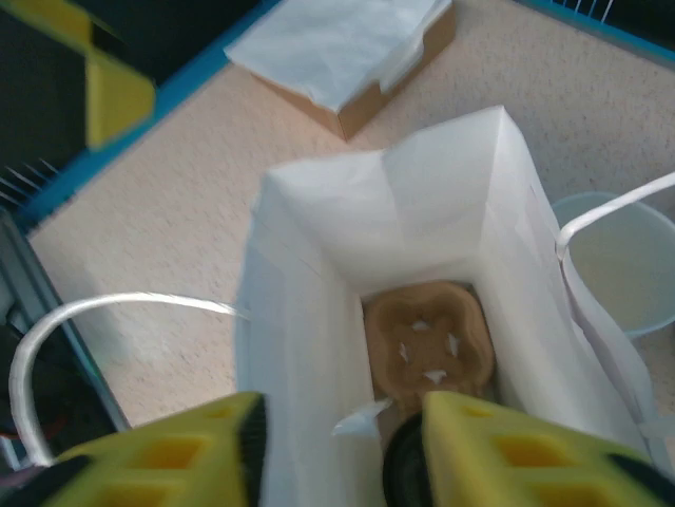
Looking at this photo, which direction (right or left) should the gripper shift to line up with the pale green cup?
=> right
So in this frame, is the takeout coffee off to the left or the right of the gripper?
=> right
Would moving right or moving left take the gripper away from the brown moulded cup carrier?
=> left
